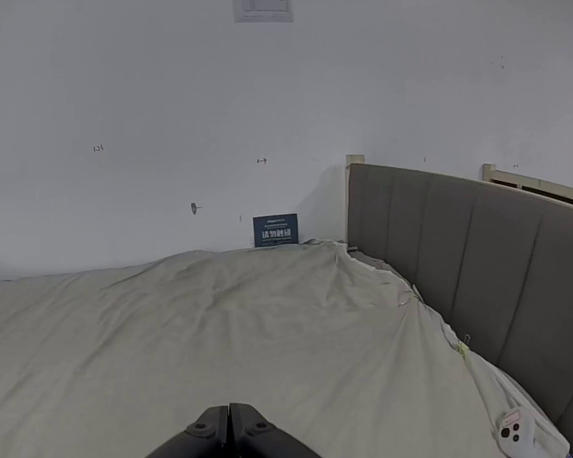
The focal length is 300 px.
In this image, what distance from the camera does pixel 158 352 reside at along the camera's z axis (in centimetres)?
51.9

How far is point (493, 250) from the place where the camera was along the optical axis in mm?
469

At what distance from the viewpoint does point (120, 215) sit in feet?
3.445

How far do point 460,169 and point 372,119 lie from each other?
54.7cm

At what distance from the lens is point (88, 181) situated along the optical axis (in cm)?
98.9

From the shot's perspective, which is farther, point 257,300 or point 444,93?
point 444,93

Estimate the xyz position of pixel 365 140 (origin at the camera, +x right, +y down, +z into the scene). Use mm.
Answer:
(330, -368, 1219)

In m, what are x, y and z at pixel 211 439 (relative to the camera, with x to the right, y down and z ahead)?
(-0.020, 0.059, 0.070)

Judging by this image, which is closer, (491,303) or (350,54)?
(491,303)

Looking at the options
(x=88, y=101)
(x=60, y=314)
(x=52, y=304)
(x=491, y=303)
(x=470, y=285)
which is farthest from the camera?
(x=88, y=101)

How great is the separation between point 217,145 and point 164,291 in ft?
1.908

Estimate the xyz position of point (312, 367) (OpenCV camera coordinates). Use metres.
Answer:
(0.050, 0.233, 0.481)

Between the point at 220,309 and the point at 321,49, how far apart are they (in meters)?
1.037

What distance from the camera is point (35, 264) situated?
98.3 cm

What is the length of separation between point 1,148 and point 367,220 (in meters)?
1.442

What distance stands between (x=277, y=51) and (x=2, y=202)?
1274 millimetres

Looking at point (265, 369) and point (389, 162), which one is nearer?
point (265, 369)

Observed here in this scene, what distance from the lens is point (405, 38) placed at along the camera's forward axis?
1.150 meters

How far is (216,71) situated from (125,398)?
107.0 centimetres

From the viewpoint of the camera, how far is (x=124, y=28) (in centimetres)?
89.1

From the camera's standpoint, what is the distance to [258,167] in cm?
114.5

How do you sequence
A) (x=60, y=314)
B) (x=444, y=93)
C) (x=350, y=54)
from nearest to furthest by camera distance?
(x=60, y=314), (x=350, y=54), (x=444, y=93)

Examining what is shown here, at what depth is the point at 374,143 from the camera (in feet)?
4.041
